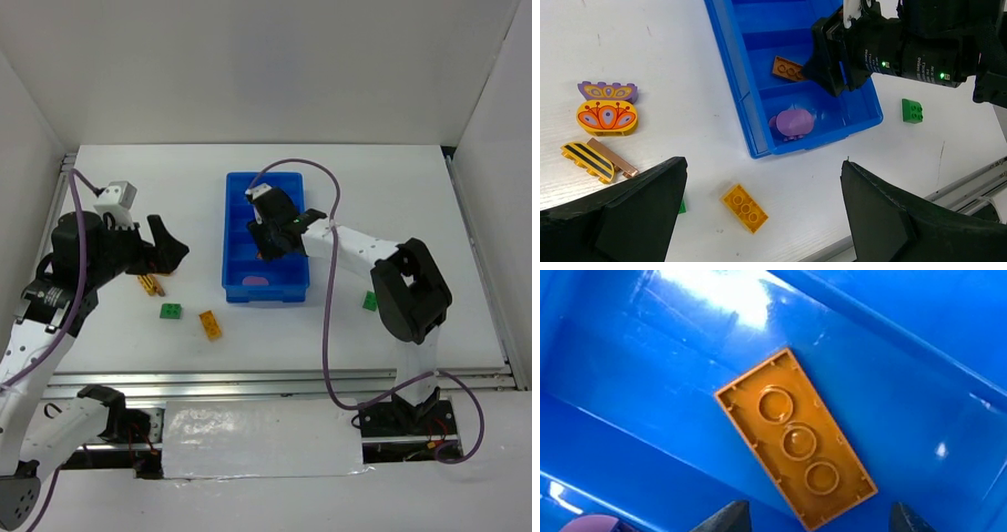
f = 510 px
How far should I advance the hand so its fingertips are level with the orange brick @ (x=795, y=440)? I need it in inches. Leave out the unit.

1.7

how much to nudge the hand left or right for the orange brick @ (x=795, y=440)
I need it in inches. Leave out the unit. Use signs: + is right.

-0.4

